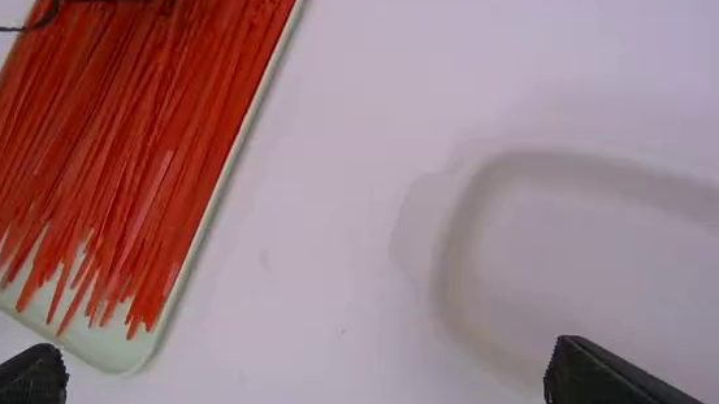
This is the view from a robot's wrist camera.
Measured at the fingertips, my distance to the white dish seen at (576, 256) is 26.8 cm.
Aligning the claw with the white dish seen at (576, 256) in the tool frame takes 16.3 cm to the right and 10.2 cm down.
